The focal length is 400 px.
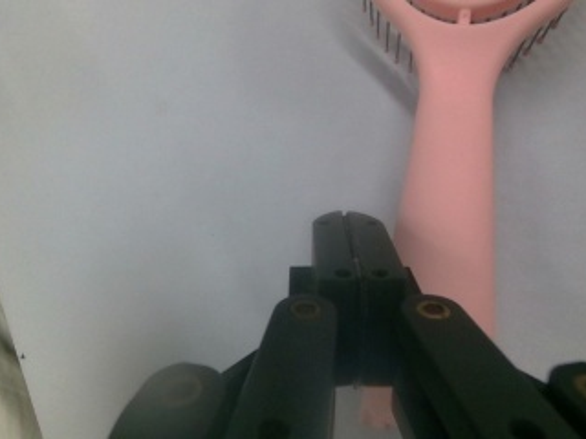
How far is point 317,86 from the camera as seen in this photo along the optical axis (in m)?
0.147

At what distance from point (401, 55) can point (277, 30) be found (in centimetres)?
5.1

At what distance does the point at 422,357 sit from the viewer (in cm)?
6.0

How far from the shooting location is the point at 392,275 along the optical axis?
77mm

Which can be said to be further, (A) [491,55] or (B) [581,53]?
(B) [581,53]

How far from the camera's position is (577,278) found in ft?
0.363

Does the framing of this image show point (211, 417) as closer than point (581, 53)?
Yes

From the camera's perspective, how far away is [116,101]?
6.87 inches

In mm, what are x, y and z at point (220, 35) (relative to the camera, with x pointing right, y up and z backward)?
(-30, 76, -165)

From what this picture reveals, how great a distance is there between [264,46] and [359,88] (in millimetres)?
44

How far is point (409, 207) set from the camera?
0.304 ft

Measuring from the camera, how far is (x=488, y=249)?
0.087 m

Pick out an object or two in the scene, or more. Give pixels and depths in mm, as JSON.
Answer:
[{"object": "brush handle", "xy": [451, 183], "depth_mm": 87}]

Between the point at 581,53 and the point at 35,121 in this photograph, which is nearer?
the point at 581,53

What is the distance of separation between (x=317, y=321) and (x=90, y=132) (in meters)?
0.153

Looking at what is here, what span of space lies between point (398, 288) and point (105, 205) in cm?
13.4

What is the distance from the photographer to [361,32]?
0.146m

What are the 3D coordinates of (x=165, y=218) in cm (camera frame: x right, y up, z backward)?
(-4.9, 0.0, -15.6)
